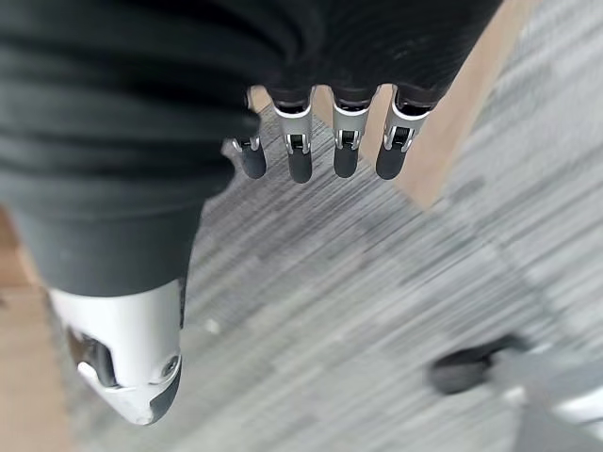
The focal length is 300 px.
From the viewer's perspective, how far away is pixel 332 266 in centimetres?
60.6

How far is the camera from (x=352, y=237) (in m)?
0.599

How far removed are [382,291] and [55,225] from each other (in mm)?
571

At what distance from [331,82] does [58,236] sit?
8.3 cm

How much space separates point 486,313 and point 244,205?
1.682 ft

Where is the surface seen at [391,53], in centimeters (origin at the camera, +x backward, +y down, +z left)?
(-7.6, -4.7, -2.6)

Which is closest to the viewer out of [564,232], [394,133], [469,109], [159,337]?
[159,337]

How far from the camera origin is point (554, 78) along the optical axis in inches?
20.59

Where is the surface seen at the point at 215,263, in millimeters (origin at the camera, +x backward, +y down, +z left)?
(-677, 52, 163)

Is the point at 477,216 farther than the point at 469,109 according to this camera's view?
Yes

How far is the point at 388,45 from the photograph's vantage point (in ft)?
0.239

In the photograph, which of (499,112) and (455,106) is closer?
(455,106)

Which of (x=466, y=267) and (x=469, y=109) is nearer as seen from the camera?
(x=469, y=109)

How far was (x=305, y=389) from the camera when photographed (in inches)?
23.72

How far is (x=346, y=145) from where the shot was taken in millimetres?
172

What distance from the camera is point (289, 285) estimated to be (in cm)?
62.6

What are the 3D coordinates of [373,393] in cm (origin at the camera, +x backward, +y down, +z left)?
(-56.8, 29.0, -16.4)

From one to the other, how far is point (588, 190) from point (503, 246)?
161mm

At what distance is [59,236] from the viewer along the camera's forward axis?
0.066 metres

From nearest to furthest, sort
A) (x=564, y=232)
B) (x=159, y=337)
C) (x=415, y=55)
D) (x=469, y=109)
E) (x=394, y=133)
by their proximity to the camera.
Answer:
(x=415, y=55) < (x=159, y=337) < (x=394, y=133) < (x=469, y=109) < (x=564, y=232)

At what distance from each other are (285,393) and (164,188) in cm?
63.6

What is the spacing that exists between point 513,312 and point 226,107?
623 millimetres

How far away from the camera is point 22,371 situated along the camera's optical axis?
66.5 centimetres
